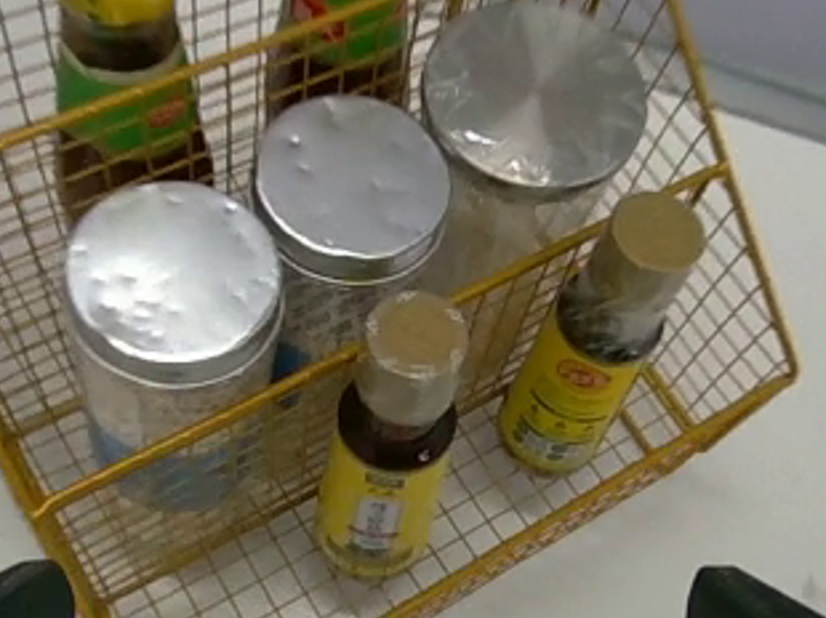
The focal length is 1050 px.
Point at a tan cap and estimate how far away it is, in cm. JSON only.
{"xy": [414, 334], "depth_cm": 27.7}
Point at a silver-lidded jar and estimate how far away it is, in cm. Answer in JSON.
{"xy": [350, 182], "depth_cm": 29.7}
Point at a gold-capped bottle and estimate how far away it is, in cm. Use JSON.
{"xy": [603, 326], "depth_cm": 32.7}
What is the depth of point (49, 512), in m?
0.28
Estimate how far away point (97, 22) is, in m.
0.27
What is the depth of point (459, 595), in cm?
44.0
